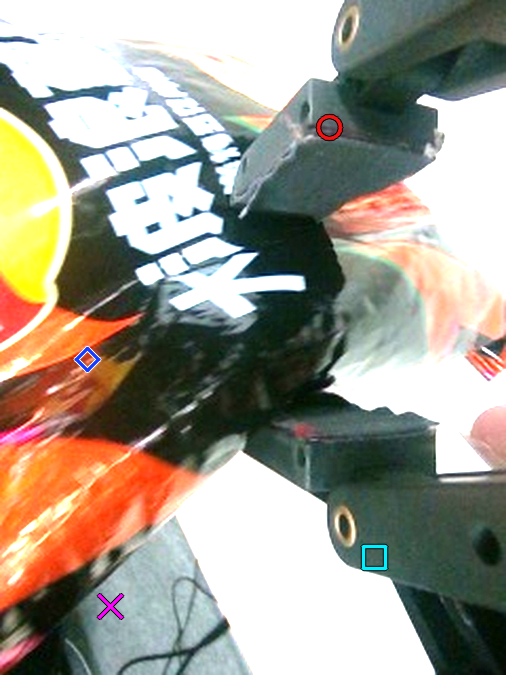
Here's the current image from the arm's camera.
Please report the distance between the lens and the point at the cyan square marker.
6.3cm
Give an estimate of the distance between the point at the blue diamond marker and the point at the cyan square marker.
5.3cm
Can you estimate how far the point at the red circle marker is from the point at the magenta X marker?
160.5cm
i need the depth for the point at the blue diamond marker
7.5cm
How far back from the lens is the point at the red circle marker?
7.2cm
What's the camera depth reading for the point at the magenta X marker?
136.0cm
